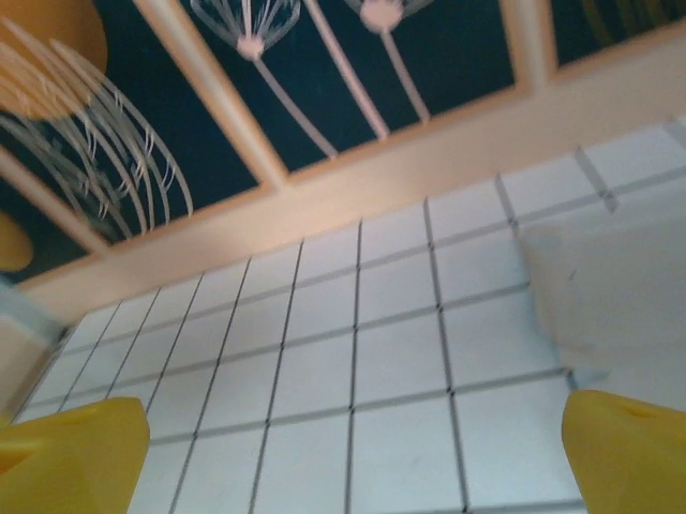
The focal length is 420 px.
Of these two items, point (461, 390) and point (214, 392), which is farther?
point (214, 392)

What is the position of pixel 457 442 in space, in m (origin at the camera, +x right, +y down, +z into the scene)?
(0.096, 0.152, 0.353)

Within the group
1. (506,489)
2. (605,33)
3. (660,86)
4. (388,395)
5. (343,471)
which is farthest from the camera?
(660,86)

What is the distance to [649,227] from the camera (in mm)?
412

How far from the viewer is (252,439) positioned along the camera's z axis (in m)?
0.449

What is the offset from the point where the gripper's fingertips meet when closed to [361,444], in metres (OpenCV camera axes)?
(0.016, 0.135, 0.297)

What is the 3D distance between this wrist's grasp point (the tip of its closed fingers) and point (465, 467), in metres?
0.293

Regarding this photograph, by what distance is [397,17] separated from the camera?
446 millimetres

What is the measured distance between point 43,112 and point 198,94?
218 mm

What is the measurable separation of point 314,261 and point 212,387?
0.217 m

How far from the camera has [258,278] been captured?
0.648 metres

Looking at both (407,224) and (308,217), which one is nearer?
(407,224)

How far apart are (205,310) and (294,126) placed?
0.313 metres

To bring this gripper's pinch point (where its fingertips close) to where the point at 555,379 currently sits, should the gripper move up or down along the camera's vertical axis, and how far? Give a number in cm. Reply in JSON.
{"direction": "down", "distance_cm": 6.5}

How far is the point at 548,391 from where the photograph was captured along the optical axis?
34.9 cm

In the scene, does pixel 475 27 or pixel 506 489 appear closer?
pixel 506 489

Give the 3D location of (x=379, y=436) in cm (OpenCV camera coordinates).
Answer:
(3.4, 16.1, 38.8)

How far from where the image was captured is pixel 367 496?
35.6 centimetres

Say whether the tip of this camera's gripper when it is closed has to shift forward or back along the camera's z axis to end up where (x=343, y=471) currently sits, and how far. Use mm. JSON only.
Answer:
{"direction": "forward", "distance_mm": 287}

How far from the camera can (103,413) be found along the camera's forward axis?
0.266 feet

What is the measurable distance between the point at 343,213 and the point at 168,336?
1.077 feet

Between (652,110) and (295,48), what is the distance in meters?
0.423

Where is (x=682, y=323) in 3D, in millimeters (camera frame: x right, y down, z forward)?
(274, 50, 339)

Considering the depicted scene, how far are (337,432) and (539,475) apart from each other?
18.1 centimetres

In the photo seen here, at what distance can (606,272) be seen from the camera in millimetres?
400

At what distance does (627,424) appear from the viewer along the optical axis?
73mm

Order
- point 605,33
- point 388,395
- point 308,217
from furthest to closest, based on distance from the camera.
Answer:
point 308,217
point 605,33
point 388,395
